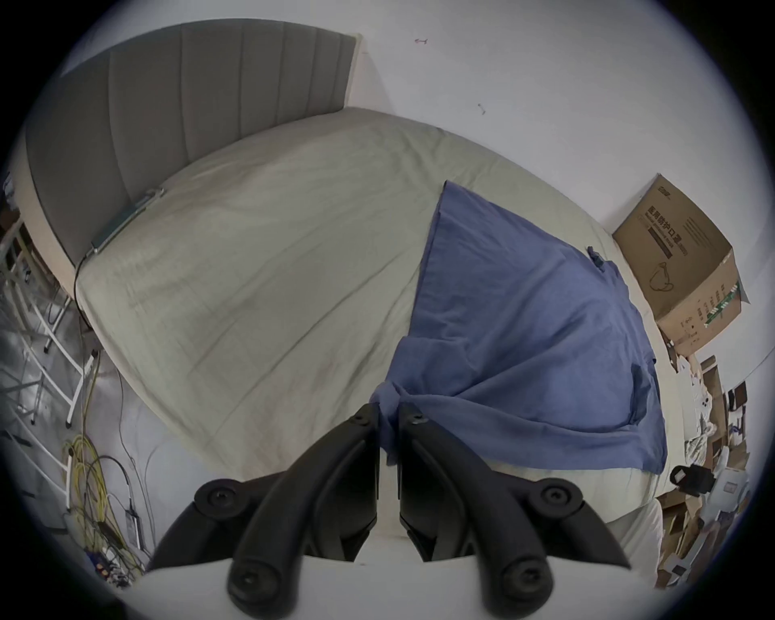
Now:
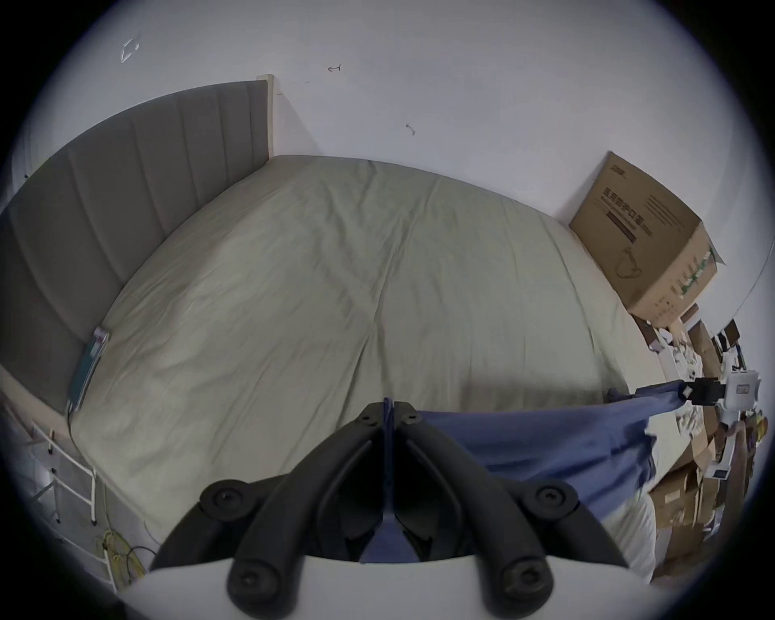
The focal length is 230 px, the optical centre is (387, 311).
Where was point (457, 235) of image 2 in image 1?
[517, 196]
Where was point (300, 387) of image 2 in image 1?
[374, 243]
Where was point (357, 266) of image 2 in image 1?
[433, 183]
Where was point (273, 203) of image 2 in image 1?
[352, 131]
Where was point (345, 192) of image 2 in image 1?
[419, 140]
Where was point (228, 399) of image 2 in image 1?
[291, 238]
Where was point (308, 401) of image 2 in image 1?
[382, 255]
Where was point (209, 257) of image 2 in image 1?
[288, 151]
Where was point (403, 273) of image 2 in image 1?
[473, 200]
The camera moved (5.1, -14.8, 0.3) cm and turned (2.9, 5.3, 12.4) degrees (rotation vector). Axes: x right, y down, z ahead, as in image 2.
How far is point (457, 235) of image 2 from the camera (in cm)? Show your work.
In image 1: (517, 196)
Lens distortion: too large to triangulate
Depth by eye ≈ 52.5 cm
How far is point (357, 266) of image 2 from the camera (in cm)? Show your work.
In image 1: (433, 183)
Lens distortion: too large to triangulate
Depth by eye ≈ 39.3 cm
